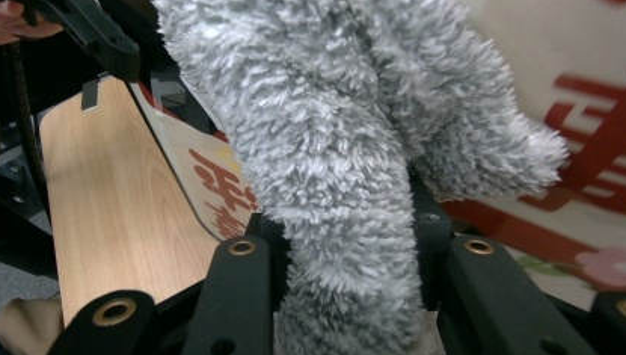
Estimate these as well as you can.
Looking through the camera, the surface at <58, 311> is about 32 centimetres away.
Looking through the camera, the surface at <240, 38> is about 7 centimetres away.
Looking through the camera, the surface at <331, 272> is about 7 centimetres away.
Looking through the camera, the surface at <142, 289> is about 30 centimetres away.
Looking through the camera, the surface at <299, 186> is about 7 centimetres away.
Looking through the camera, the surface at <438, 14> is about 6 centimetres away.
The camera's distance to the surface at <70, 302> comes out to 31 centimetres.
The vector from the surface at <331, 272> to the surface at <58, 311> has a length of 38 centimetres.
